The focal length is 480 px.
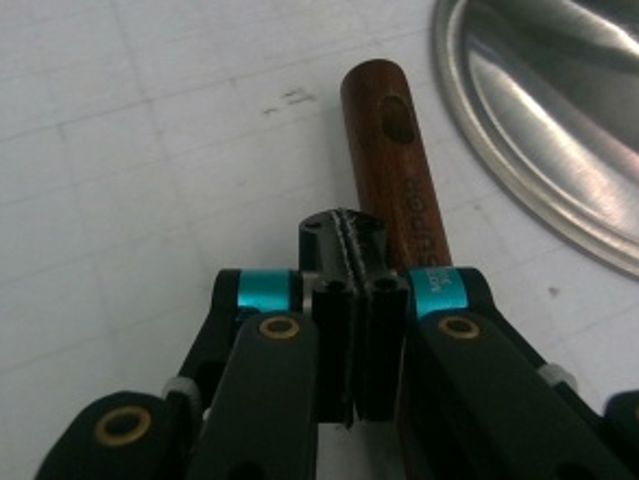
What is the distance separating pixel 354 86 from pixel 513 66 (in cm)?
5.6

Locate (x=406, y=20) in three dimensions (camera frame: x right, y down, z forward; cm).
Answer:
(2.7, -6.8, 14.8)

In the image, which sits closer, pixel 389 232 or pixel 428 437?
pixel 428 437

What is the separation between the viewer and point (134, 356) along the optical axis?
0.100 m

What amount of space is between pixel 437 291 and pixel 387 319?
0.010 meters

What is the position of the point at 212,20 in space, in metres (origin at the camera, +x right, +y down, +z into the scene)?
(-0.032, -0.065, 0.139)

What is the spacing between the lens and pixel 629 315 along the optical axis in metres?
0.120

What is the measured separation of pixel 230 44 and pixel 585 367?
12.4cm

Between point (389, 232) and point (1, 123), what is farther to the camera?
point (1, 123)

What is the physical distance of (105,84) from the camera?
0.411 ft

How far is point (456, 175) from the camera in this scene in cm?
13.0

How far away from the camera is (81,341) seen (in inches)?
3.92

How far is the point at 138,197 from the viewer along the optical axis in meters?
0.114

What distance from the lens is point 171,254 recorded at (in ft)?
0.361

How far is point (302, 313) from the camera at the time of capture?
0.072 metres

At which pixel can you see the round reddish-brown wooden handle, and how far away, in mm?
(395, 180), 95 mm

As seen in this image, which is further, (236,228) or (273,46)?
(273,46)

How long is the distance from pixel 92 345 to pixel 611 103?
145 mm
